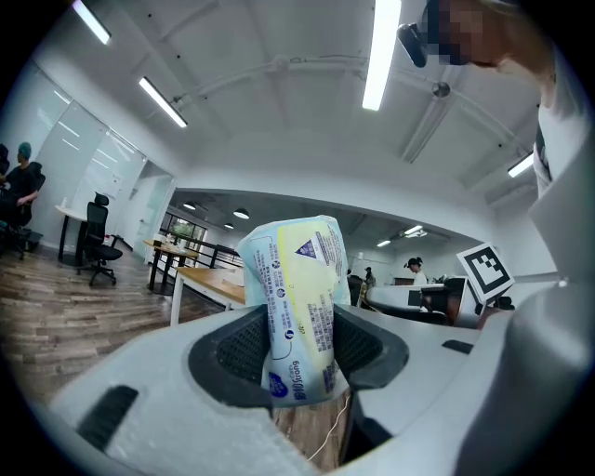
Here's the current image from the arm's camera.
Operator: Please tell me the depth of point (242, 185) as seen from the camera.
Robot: About 2.58 m from the camera.
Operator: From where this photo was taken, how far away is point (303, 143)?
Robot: Around 2.58 m.
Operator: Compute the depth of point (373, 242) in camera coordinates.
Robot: The depth is 6.84 m.
